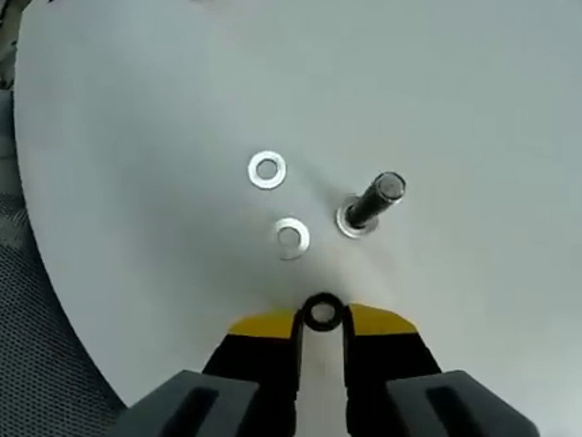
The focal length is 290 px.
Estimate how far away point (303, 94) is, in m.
0.15
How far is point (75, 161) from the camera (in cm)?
14.1
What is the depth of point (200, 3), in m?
0.18
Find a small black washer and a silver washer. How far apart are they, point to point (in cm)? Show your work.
Small black washer: pixel (320, 299), depth: about 12.2 cm
Silver washer: pixel (265, 183), depth: about 13.8 cm
Difference in the image plane: about 5.9 cm
Depth difference = 13.8 - 12.2 = 1.6 cm
Total distance = sqrt(difference in the image plane^2 + depth difference^2) = sqrt(5.9^2 + 1.6^2) = 6.1 cm
